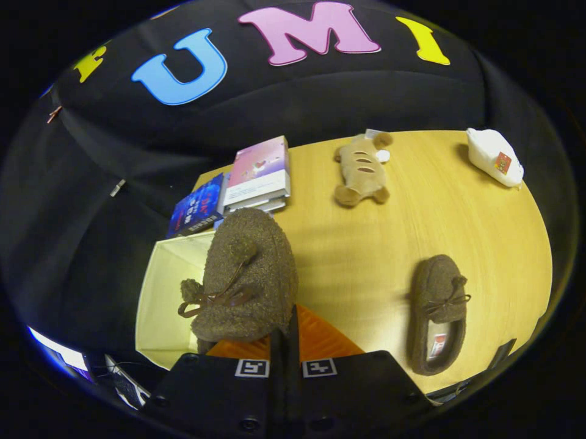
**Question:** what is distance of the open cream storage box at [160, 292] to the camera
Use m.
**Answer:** approx. 0.315 m

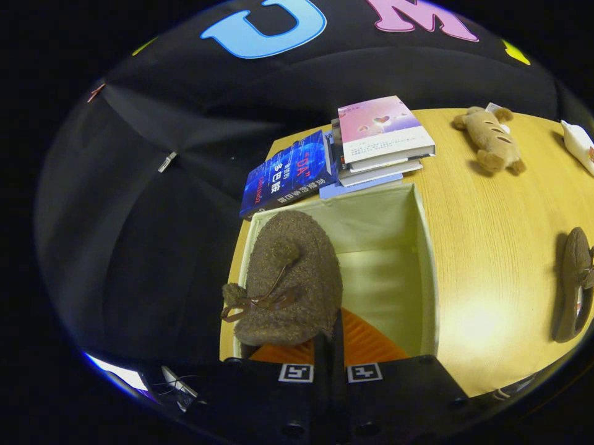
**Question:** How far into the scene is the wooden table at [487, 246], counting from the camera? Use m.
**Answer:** approx. 0.213 m

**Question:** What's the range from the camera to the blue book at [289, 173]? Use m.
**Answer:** approx. 0.437 m

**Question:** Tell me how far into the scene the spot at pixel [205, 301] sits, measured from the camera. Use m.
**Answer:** approx. 0.732 m

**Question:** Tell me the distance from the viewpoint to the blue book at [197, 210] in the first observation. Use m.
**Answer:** approx. 0.529 m

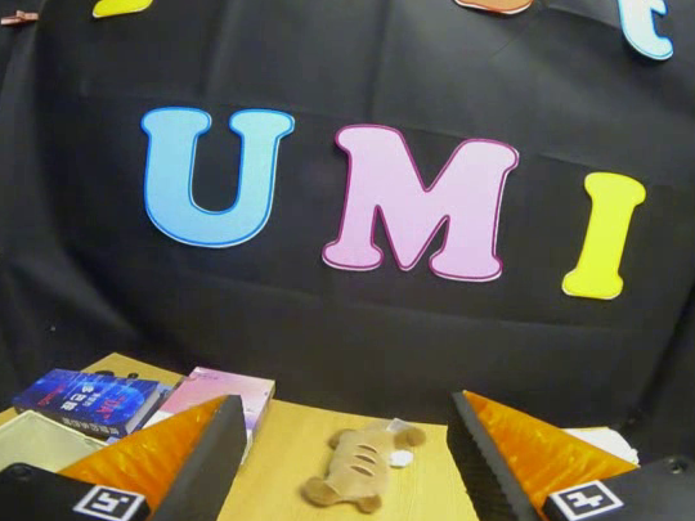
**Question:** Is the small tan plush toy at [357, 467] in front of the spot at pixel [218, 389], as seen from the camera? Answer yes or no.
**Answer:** yes

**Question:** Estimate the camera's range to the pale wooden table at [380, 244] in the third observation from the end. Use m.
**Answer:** approx. 0.363 m

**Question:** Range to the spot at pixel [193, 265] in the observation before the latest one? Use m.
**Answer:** approx. 0.747 m

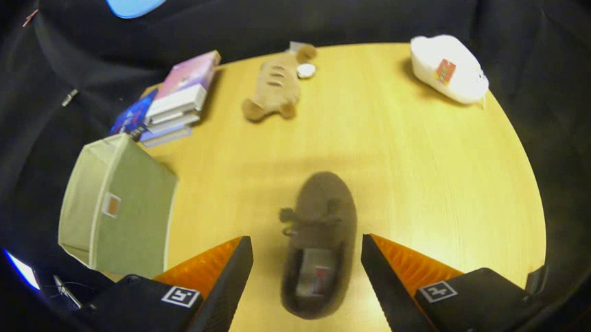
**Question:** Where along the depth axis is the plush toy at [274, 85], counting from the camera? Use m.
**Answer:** approx. 0.439 m

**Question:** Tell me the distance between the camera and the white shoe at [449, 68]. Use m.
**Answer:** approx. 0.276 m

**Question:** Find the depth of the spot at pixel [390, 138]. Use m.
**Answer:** approx. 0.372 m

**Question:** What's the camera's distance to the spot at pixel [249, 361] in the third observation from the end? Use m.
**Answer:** approx. 0.068 m

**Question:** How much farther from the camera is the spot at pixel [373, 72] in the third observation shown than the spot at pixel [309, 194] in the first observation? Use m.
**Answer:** 0.237 m

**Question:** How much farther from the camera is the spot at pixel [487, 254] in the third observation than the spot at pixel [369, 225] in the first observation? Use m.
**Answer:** 0.400 m

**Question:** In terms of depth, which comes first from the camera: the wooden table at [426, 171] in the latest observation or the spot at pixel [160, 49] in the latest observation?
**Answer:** the wooden table at [426, 171] in the latest observation

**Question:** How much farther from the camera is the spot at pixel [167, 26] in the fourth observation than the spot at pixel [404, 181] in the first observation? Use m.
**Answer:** 0.109 m

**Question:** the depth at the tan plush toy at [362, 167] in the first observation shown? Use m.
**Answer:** approx. 0.409 m

